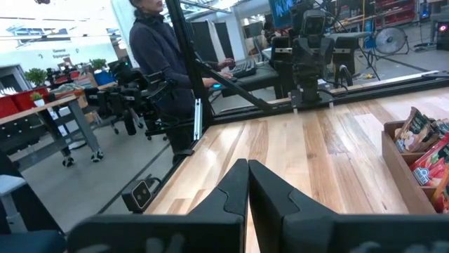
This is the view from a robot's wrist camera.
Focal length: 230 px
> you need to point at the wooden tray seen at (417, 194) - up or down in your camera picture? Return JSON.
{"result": "down"}
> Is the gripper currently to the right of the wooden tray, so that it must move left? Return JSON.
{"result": false}
